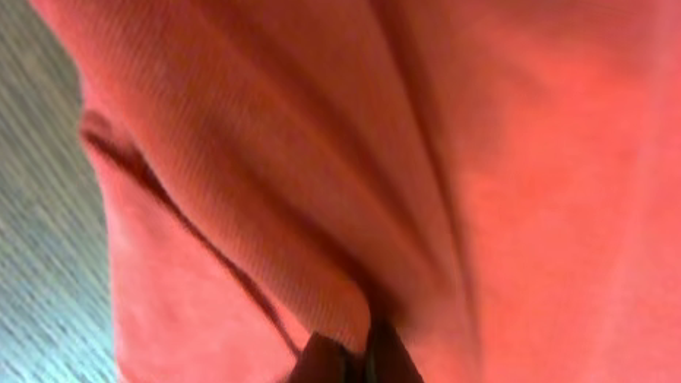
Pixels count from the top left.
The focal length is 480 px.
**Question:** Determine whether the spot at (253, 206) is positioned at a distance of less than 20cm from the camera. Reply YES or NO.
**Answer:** YES

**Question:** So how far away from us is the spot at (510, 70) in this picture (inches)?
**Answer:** It's 4.5in away.

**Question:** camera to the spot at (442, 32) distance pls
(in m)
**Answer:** Approximately 0.108m.

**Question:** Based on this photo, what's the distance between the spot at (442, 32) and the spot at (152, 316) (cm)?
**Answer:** Close to 9.6cm.

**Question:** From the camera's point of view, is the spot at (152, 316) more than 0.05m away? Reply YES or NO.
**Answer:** YES

